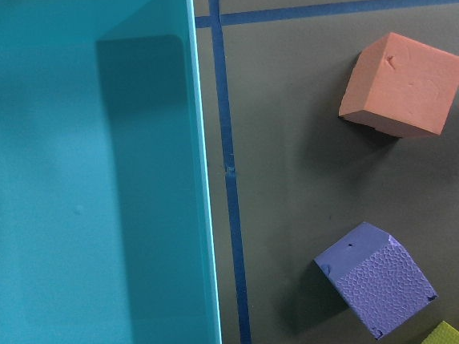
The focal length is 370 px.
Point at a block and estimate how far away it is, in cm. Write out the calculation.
Pixel: (371, 269)
Endpoints: (345, 300), (408, 253)
Size in pixels = √((408 − 345)² + (300 − 253)²) = 79 px
True size ≈ 6.2 cm
Distance = focal length × true size ÷ size in pixels = 370 × 6.2 ÷ 79 = 29.0 cm
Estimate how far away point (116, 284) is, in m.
0.355
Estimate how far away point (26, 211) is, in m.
0.348
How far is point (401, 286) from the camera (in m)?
0.297
